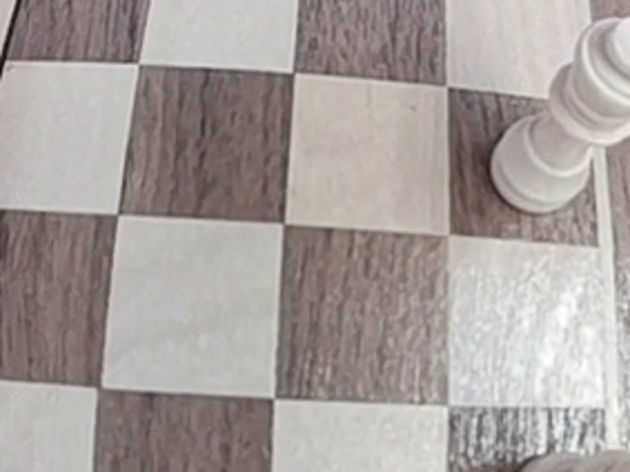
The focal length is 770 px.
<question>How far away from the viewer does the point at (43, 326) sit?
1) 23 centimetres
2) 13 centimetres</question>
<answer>2) 13 centimetres</answer>
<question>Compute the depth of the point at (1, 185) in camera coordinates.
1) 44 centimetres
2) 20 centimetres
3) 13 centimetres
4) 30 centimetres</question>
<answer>3) 13 centimetres</answer>
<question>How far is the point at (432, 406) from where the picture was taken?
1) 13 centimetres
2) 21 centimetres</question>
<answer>1) 13 centimetres</answer>
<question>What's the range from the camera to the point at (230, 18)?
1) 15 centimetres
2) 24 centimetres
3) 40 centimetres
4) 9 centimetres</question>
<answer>1) 15 centimetres</answer>
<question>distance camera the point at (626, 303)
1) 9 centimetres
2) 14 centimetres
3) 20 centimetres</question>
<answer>2) 14 centimetres</answer>
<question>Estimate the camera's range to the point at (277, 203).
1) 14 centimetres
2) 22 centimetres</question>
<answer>1) 14 centimetres</answer>
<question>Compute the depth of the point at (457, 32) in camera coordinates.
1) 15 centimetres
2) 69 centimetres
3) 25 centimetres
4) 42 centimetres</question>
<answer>1) 15 centimetres</answer>
